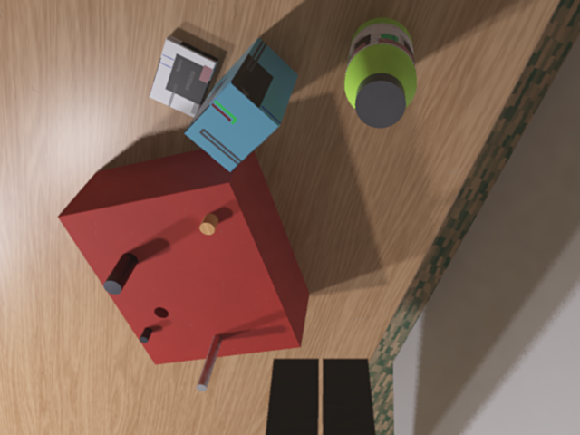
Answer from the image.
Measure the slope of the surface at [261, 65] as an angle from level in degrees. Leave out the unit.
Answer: 90
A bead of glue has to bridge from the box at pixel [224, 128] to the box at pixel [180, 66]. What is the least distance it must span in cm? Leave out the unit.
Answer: 0.5
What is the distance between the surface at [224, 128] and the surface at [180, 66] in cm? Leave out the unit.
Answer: 9.9
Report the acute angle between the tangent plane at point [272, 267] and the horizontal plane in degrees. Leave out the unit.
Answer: 89
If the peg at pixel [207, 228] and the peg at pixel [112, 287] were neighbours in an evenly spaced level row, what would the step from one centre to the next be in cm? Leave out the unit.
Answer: 8.8
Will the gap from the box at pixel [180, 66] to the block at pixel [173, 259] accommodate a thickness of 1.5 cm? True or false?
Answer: true
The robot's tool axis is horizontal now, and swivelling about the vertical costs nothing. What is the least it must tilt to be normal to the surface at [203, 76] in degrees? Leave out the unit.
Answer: 90
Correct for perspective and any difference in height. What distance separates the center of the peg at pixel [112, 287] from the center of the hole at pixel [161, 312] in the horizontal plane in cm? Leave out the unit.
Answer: 6.3
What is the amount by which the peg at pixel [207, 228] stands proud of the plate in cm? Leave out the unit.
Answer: 1.2
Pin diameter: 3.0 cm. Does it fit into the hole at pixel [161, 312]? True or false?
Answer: false
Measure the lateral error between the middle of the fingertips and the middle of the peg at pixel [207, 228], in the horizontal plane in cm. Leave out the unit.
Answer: 17.8
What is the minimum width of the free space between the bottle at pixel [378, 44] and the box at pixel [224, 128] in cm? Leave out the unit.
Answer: 4.3
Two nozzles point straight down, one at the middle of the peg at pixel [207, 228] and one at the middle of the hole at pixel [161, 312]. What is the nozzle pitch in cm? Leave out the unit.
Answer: 12.2
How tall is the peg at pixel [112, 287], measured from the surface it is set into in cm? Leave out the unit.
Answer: 3.5
